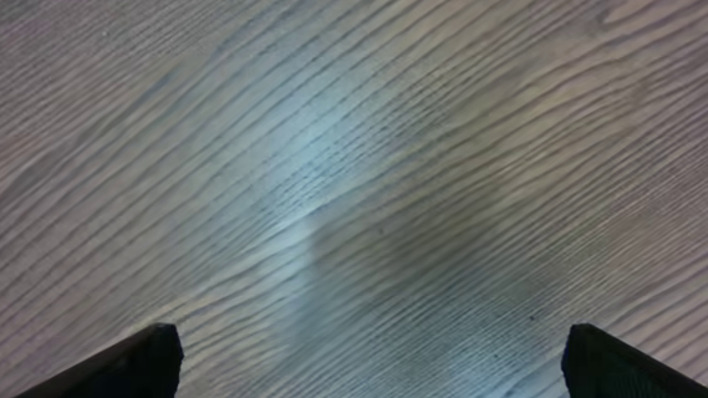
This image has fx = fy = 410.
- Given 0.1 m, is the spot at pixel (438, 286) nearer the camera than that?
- no
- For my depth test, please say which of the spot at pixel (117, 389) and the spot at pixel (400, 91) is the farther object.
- the spot at pixel (400, 91)
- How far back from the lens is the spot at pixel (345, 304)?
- 0.260 m
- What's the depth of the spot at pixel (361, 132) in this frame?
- 0.254 m
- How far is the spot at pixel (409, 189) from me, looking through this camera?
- 0.255 m
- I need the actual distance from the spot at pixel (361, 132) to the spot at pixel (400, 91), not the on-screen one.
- 0.035 m
